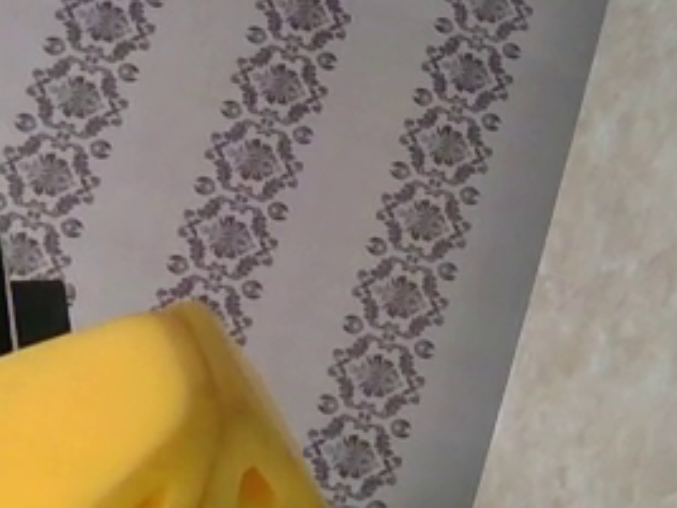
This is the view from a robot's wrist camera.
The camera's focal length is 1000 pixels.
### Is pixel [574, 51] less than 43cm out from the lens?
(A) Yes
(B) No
(B)

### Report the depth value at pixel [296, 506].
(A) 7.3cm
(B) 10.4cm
(B)

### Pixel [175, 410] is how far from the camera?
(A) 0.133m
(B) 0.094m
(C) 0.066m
(B)

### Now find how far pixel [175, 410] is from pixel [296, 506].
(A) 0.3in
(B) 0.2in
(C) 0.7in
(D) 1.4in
(C)

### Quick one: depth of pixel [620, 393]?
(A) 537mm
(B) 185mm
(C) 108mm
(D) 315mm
(A)

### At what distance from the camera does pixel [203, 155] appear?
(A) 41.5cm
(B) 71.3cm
(B)

